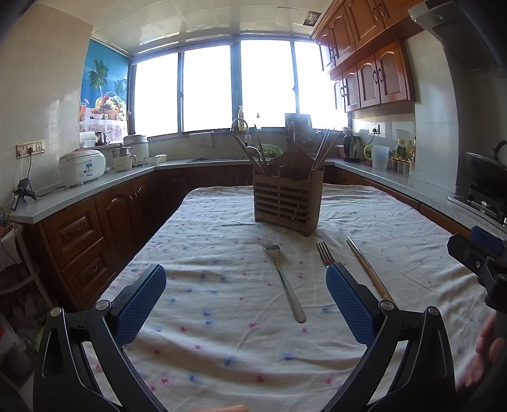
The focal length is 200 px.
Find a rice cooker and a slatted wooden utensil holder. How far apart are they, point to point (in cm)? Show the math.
Rice cooker: pixel (138, 143), depth ≈ 157.2 cm
Slatted wooden utensil holder: pixel (285, 201), depth ≈ 40.2 cm
Offset in the image plane ≈ 122.6 cm
Depth offset = 157.2 − 40.2 = 117.0 cm
Total distance = √(offset in the image plane² + depth offset²) = √(122.6² + 117.0²) = 169.5 cm
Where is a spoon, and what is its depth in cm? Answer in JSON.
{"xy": [273, 249], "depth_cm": 33.5}
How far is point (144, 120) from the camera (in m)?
2.011
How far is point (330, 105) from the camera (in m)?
1.782
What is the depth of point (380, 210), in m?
0.503
